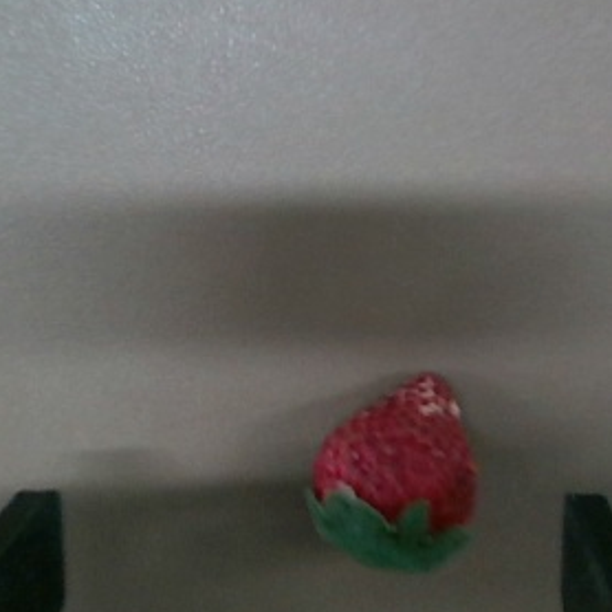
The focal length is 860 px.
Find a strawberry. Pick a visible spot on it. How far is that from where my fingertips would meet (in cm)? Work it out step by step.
Where the fingertips would meet: pixel (314, 512), depth ≈ 16.4 cm
Strawberry: pixel (392, 472), depth ≈ 15.2 cm
Ahead = object depth - fingertip depth = 15.2 - 16.4 = -1.2 cm
Right of the fingertips ≈ 1.5 cm
Down from the fingertips ≈ -1.2 cm
Distance = √(ahead² + right² + down²) = √((-1.2)² + 1.5² + (-1.2)²) = 2.3 cm
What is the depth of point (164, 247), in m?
0.170
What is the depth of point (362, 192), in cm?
17.3
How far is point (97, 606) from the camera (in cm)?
17.5
